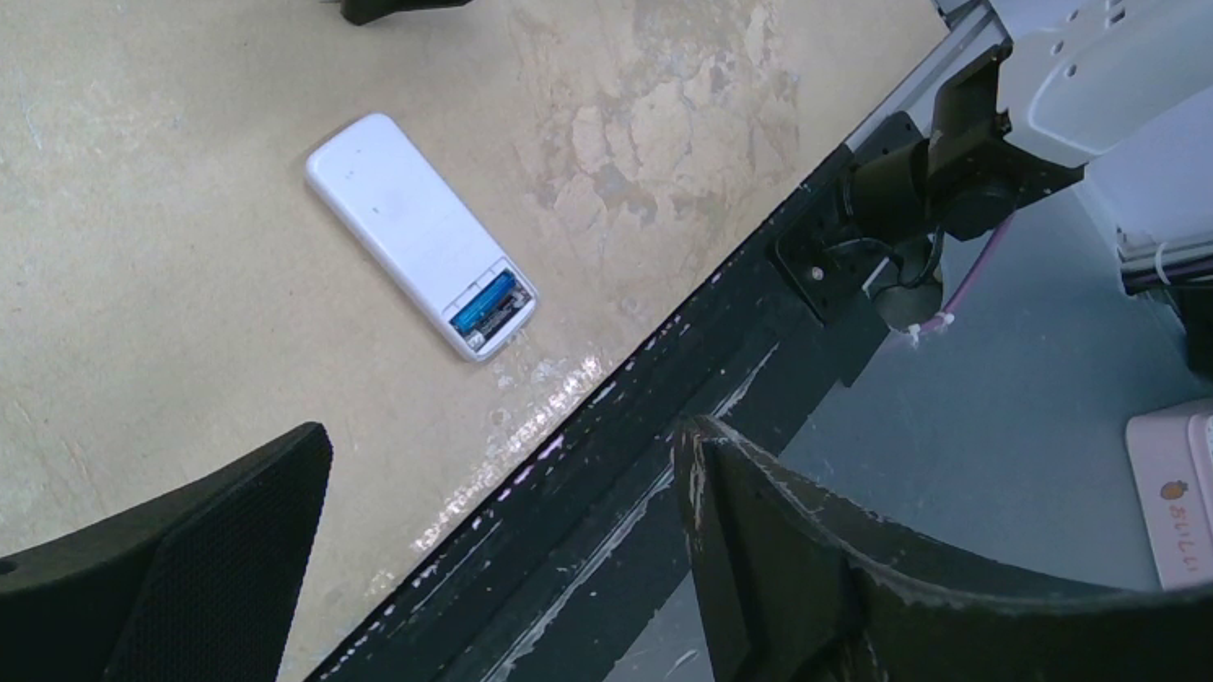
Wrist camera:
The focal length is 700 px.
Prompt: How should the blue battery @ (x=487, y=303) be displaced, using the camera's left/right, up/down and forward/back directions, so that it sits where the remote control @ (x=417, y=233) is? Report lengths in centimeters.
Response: Left 3.4 cm, up 3.5 cm, back 1.6 cm.

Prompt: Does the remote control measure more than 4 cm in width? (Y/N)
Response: Y.

